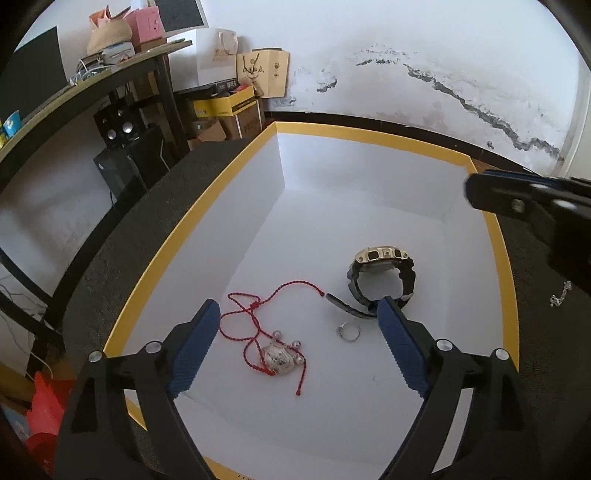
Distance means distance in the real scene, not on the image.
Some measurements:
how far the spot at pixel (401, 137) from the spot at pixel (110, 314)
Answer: 416 mm
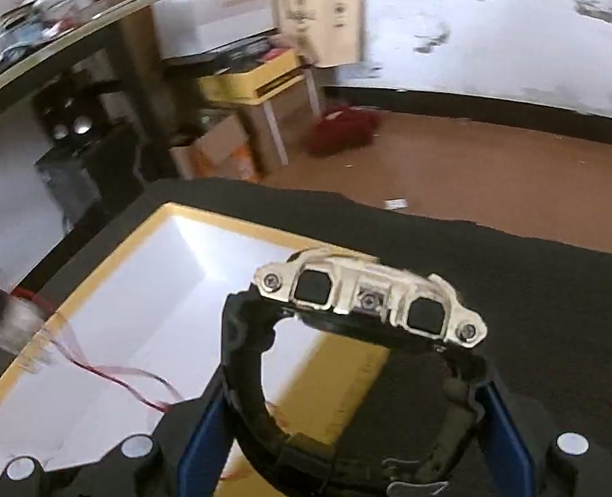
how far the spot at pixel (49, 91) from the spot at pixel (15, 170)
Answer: 321 mm
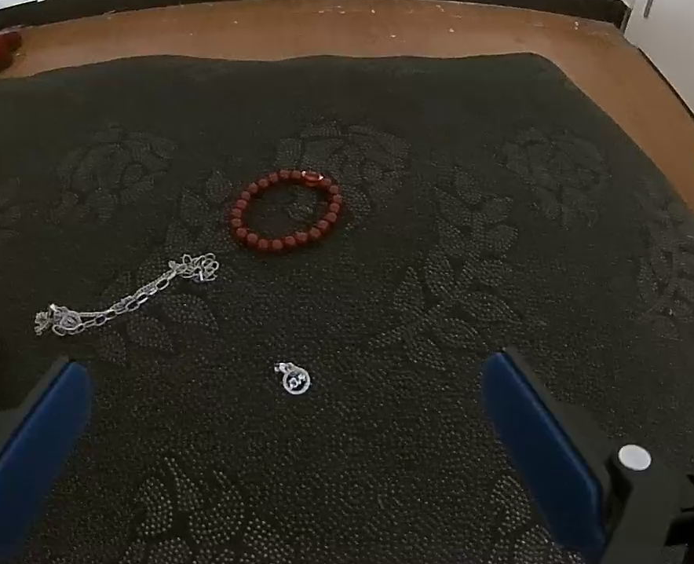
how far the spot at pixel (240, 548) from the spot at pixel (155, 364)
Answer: 103 mm
